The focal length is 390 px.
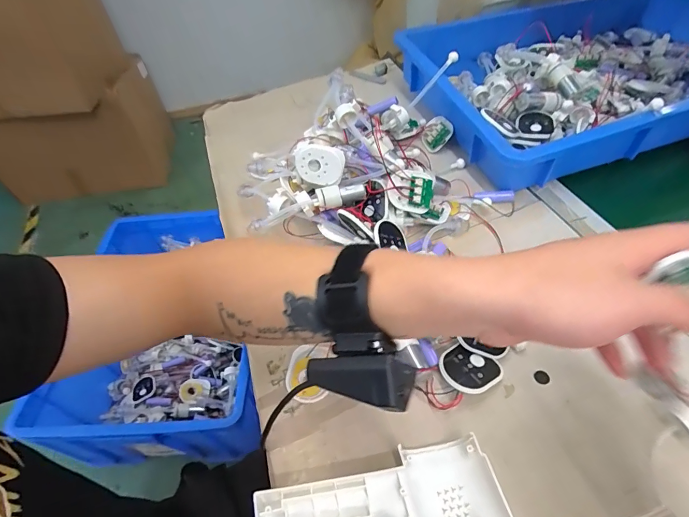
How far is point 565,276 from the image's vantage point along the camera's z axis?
185 millimetres

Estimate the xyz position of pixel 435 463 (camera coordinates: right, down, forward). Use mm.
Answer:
(75, 169, 318)

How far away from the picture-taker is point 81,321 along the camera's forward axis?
23.3cm

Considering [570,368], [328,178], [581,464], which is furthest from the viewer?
[328,178]

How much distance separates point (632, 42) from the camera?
2.576 feet

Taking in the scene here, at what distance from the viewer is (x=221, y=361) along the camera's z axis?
901mm

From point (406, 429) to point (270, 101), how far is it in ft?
2.289

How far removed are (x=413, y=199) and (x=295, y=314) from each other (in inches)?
10.26

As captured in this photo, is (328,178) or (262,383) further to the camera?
(328,178)

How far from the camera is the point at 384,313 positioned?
22.6 centimetres

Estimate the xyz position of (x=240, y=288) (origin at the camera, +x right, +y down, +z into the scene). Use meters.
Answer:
(-0.074, 0.022, 0.277)

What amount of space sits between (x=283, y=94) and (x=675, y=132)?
66.9cm

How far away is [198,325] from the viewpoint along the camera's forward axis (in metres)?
0.286

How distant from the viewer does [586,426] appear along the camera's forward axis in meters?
0.333

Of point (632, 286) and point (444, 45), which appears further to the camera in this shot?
point (444, 45)

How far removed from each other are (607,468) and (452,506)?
5.13 inches

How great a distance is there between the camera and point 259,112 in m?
0.791

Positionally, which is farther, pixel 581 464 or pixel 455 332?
pixel 581 464

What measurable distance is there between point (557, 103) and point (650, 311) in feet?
1.560

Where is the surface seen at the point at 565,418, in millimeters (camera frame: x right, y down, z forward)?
(194, 140, 339)

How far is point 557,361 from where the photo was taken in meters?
0.366

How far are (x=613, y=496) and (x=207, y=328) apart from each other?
13.29 inches

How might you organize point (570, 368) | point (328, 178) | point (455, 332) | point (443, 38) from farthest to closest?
1. point (443, 38)
2. point (328, 178)
3. point (570, 368)
4. point (455, 332)
